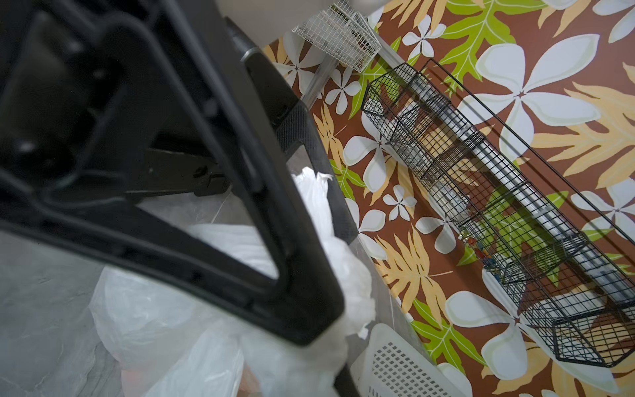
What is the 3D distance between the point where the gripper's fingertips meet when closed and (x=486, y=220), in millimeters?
547

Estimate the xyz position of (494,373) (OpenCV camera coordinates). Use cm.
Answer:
(41.2, 37.7, 51.3)

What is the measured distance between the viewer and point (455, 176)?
0.538 metres

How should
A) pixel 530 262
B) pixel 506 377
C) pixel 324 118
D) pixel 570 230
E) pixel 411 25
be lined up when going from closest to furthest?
1. pixel 570 230
2. pixel 530 262
3. pixel 506 377
4. pixel 411 25
5. pixel 324 118

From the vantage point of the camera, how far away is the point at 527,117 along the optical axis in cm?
44.5

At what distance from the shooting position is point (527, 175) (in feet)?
1.479

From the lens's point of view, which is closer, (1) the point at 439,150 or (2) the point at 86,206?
(2) the point at 86,206

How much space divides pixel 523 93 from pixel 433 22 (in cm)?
26.5

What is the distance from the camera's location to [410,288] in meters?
0.633

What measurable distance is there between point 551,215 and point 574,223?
44mm

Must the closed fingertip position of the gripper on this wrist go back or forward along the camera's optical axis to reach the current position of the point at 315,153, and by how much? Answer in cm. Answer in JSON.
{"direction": "forward", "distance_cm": 3.1}

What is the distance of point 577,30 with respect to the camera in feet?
1.287

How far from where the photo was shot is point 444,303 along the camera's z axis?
0.576 m

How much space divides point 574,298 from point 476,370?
0.857 ft

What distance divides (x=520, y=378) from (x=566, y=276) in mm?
235

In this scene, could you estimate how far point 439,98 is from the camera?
0.524 meters

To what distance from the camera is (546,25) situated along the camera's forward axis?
1.373 ft

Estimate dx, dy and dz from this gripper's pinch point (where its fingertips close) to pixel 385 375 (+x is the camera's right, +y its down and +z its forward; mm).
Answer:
(134, 269, 335)

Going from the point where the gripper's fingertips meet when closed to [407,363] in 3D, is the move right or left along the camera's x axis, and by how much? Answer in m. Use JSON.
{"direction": "right", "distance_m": 0.170}

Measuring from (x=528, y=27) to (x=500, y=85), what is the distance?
0.325ft

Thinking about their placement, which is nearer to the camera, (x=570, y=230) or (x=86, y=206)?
(x=86, y=206)

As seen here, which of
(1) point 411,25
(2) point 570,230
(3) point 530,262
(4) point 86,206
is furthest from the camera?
(1) point 411,25

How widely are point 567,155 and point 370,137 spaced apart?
42.1 centimetres

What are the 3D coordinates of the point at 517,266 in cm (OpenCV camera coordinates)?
(42.7, 13.5, 47.1)

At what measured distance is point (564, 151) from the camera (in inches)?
16.28

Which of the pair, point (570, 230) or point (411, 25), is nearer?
point (570, 230)

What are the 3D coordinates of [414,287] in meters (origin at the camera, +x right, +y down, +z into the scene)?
(0.278, 0.235, 0.627)
